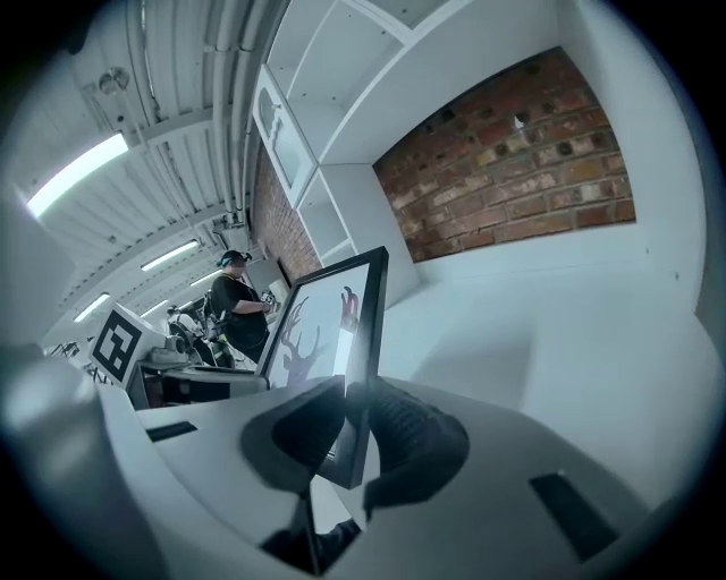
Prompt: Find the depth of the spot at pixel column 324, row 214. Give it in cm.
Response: Its depth is about 73.4 centimetres.

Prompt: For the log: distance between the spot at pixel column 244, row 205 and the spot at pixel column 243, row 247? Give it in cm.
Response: Around 155.6 centimetres, point to point.

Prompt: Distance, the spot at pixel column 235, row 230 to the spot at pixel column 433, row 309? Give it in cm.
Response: roughly 383.2 centimetres

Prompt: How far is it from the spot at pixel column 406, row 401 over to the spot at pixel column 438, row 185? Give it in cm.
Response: roughly 65.4 centimetres

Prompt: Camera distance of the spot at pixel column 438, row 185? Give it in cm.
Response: Its depth is about 50.3 centimetres.

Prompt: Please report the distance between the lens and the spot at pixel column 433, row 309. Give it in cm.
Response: That's 41.0 centimetres.

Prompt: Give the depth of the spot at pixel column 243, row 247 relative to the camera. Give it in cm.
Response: Its depth is about 348.6 centimetres.

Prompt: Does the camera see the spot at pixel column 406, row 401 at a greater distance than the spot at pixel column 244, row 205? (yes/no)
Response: no

